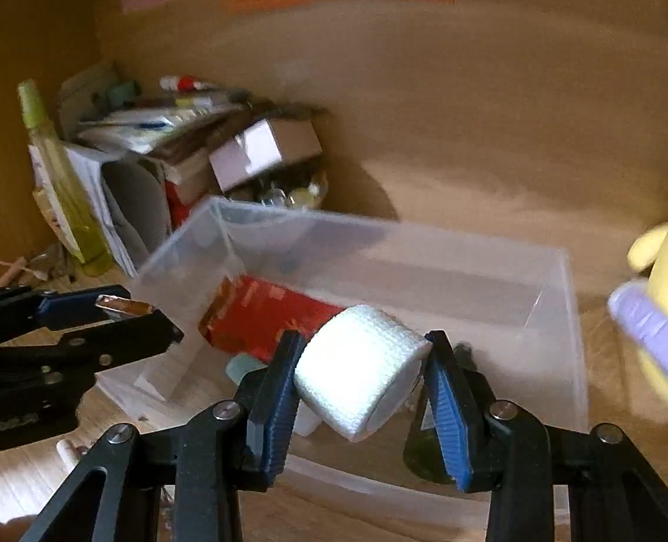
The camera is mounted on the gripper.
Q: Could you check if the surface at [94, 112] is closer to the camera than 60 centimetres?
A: yes
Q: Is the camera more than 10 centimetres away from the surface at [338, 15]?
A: yes
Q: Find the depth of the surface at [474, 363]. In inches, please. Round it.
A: From where the picture was taken, the surface at [474, 363] is about 9 inches away.
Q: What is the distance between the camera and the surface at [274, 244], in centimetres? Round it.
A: The estimated depth of the surface at [274, 244] from the camera is 28 centimetres.
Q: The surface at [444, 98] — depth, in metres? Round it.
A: The surface at [444, 98] has a depth from the camera of 0.25 metres.
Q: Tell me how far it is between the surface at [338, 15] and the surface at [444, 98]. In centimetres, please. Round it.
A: The surface at [338, 15] and the surface at [444, 98] are 11 centimetres apart.
